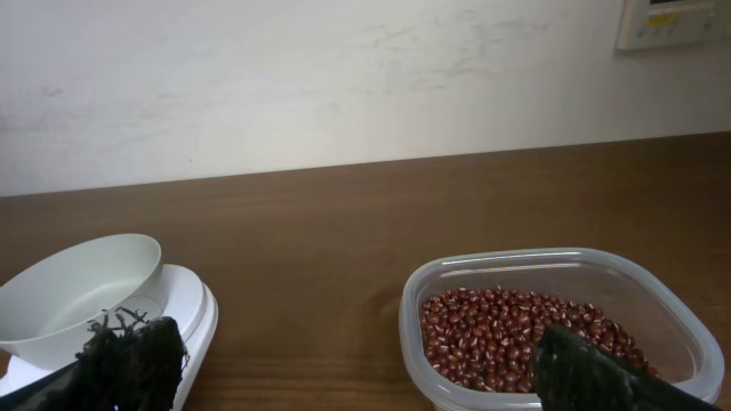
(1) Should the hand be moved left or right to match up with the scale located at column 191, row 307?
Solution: In the photo, the scale located at column 191, row 307 is found to the left of the gripper.
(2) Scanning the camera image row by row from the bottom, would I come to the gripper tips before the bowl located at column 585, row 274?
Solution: Yes.
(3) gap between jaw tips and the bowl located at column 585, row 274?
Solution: The gap between the jaw tips and the bowl located at column 585, row 274 is about 22.5 cm.
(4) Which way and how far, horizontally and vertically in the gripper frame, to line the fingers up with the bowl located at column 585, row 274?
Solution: The in-plane displacement from the gripper axis to the bowl located at column 585, row 274 amounts to 15.5 cm right and 8.0 cm down.
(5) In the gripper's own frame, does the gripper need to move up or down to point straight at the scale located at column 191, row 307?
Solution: In the gripper's frame, pointing straight at the scale located at column 191, row 307 requires the gripper to move down.
